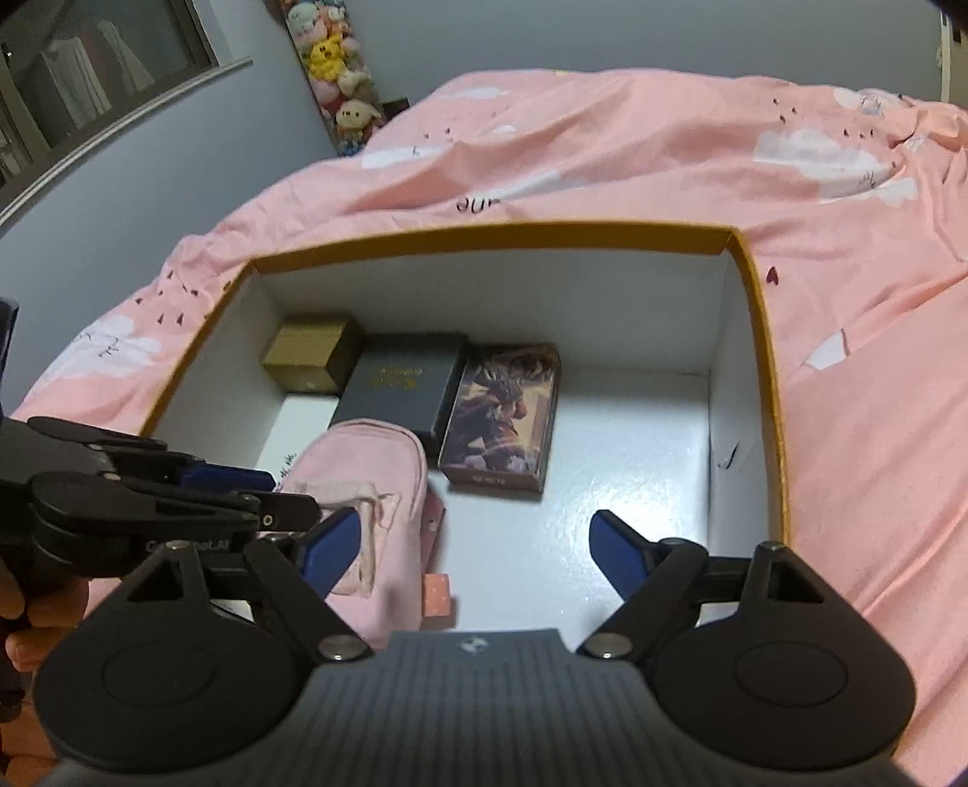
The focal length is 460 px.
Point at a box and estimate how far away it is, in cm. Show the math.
Position in the image: (502, 419)
Opposite edges: (453, 407), (553, 421)
Size in the image = sqrt((553 - 453)^2 + (421 - 407)^2) = 101 px
Actual size: about 5.8 cm
Distance from the camera = focal length * actual size / size in the image = 460 * 5.8 / 101 = 26.4 cm
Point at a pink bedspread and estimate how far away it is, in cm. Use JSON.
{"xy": [663, 137], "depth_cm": 36.7}
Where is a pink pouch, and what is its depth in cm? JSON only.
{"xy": [364, 452], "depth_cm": 22.9}
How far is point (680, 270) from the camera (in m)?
0.197
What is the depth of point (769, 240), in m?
0.290
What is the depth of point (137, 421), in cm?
29.4
